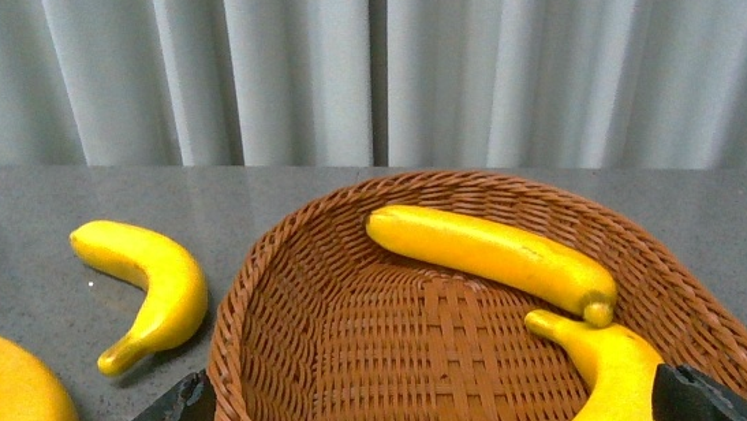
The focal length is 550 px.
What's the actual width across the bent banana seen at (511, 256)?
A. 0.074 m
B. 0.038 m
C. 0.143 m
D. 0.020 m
B.
